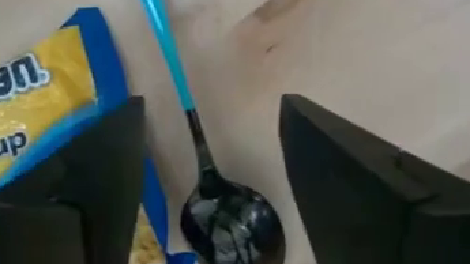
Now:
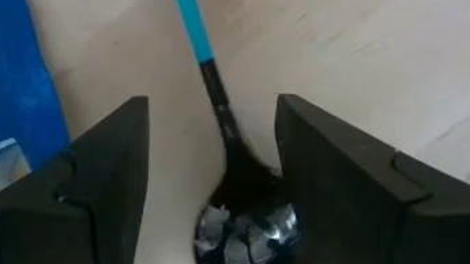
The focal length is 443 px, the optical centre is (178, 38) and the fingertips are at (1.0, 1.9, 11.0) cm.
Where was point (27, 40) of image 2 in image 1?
[120, 84]
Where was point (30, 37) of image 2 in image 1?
[122, 82]
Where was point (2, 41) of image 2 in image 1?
[105, 86]
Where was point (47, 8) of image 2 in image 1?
[132, 62]
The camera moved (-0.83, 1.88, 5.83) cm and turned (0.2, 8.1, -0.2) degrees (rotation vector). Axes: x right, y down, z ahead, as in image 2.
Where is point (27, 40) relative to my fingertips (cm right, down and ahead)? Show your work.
Same point in image 1: (120, 84)
Lens distortion: small
With the camera's turn undone = (120, 84) rotated by (-0.2, -8.1, 0.2) degrees = (54, 87)
Shift in y = 87 - 40 = 47 px
Pixels from centre = 87 - 38 = 49 px
Depth = (focal length · move down - pixels from centre · move ahead) / shift = (443 · 1.88 - 49 · 5.83) / 47 = (832.84 - 285.67) / 47 = 547.17 / 47 = 11.6 cm
Right of the camera = (x - centre x) · depth / focal length = (27 - 178) · 11.6 / 443 = -4.0 cm
Down from the camera = (y - centre y) · depth / focal length = (40 - 38) · 11.6 / 443 = 0.1 cm
Offset = (right, down, depth) - fingertips = (-4.0, 0.1, 11.6) - (1.0, 1.9, 11.0) = (-5.0, -1.8, 0.6) cm
Between the fingers? maybe
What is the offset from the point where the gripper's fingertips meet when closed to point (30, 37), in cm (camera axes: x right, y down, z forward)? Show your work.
Same point in image 1: (122, 82)
Lens distortion: small
With the camera's turn undone = (122, 82) rotated by (-0.2, -8.1, 0.2) degrees = (57, 85)
Shift in y = 85 - 37 = 48 px
Pixels from centre = 85 - 38 = 47 px
Depth = (focal length · move down - pixels from centre · move ahead) / shift = (443 · 1.88 - 47 · 5.83) / 48 = (832.84 - 274.01) / 48 = 558.83 / 48 = 11.6 cm
Right of the camera = (x - centre x) · depth / focal length = (30 - 178) · 11.6 / 443 = -3.9 cm
Down from the camera = (y - centre y) · depth / focal length = (37 - 38) · 11.6 / 443 = 0.0 cm
Offset = (right, down, depth) - fingertips = (-3.9, 0.0, 11.6) - (1.0, 1.9, 11.0) = (-4.9, -1.9, 0.6) cm
Between the fingers? maybe
